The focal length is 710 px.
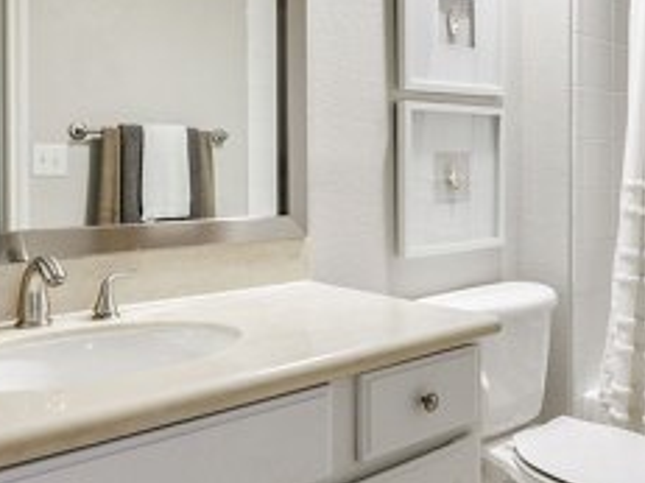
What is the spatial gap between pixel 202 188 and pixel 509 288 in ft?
2.96

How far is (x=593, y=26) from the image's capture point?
76.8 inches

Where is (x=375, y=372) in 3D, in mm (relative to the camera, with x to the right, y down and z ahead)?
(88, 190, 1074)

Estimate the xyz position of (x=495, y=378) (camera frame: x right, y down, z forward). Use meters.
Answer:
(0.45, 0.34, 1.78)

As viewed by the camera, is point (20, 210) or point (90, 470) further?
point (20, 210)

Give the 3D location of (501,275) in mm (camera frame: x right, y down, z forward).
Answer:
(539, 94, 2053)

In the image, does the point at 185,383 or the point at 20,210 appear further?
the point at 20,210

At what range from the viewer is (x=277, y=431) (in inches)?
38.4

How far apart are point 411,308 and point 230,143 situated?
525 mm

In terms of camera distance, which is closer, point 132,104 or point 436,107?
point 132,104

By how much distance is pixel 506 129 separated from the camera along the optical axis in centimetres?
200

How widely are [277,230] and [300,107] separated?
0.90 feet

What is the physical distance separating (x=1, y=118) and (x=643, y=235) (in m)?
1.53

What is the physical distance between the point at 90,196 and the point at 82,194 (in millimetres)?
15

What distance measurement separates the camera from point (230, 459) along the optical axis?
0.94 meters

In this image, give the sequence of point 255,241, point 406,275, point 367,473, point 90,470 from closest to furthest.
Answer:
point 90,470
point 367,473
point 255,241
point 406,275

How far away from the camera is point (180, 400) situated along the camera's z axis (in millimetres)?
871

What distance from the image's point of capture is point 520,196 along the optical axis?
206 cm

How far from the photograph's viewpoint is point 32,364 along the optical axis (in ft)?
4.09

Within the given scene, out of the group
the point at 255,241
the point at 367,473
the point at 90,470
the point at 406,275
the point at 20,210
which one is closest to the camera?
the point at 90,470

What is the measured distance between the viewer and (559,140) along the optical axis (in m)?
1.95

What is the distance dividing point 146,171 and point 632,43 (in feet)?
4.37

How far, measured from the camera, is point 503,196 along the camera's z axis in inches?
78.8
